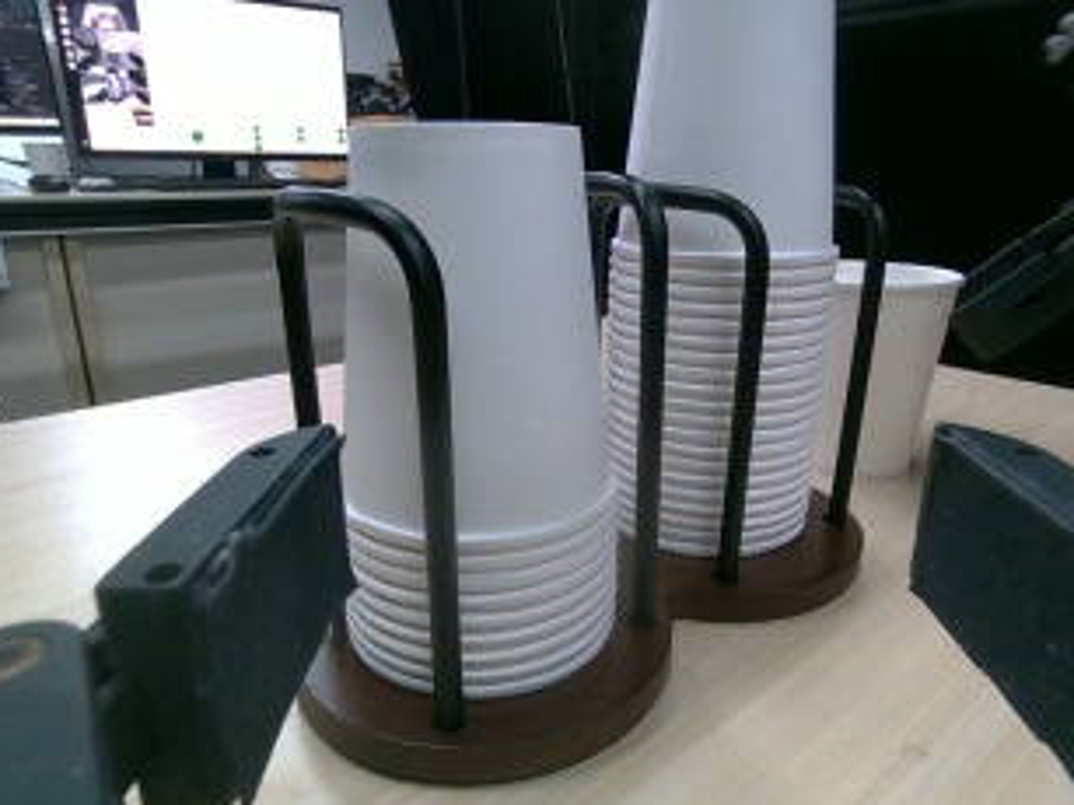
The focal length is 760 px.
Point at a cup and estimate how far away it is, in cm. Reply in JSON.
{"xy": [918, 292], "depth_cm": 31.2}
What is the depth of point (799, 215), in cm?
22.5
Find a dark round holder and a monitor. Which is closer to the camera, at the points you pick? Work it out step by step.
Dark round holder: at (446, 740), depth ≈ 17.3 cm
Monitor: at (204, 78), depth ≈ 174.2 cm
Comparison: 17.3 < 174.2
Answer: dark round holder
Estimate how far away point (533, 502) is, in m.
0.176
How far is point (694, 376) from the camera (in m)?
0.235
